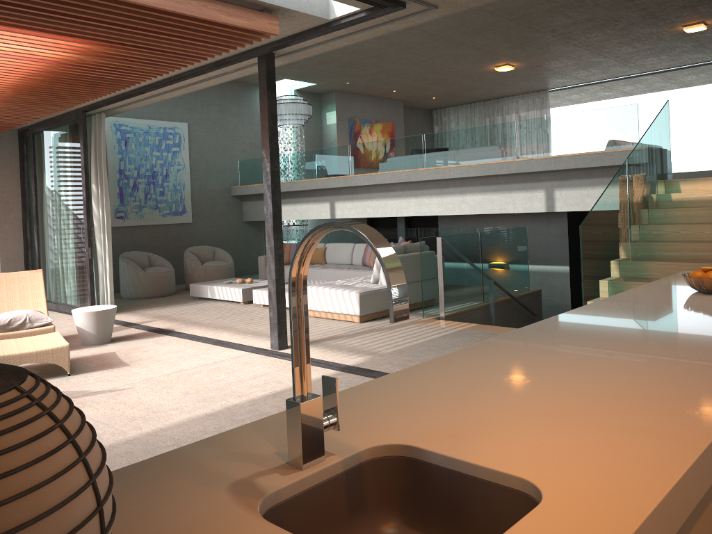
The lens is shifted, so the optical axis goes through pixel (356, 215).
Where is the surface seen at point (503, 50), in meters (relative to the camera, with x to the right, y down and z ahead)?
(2.84, -3.19, 11.86)

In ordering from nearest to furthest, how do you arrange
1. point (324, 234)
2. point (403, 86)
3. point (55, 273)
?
point (324, 234), point (55, 273), point (403, 86)

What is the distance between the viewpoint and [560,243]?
10352 mm

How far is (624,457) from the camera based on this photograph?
109 centimetres

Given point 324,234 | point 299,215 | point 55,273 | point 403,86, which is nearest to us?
point 324,234

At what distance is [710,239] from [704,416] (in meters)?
6.01

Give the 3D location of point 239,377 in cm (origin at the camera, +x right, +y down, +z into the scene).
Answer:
(-99, 137, 521)

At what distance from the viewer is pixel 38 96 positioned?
680 cm

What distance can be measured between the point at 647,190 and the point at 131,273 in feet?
26.2

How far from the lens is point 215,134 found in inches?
518

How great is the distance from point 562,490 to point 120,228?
11.6 meters

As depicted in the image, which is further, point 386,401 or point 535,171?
point 535,171

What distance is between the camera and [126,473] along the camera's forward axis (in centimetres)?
111

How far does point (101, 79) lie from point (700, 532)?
20.6 feet

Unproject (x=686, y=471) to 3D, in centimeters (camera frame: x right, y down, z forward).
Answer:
(55, 43, 103)

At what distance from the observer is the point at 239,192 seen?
13.2m

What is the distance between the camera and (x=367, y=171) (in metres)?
10.9

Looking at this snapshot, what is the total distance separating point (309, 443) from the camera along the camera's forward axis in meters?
1.11

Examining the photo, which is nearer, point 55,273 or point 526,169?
point 526,169

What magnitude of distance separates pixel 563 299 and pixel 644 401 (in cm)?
947

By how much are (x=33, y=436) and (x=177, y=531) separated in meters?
0.44

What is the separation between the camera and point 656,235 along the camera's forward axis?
684 centimetres

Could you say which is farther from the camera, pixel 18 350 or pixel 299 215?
pixel 299 215
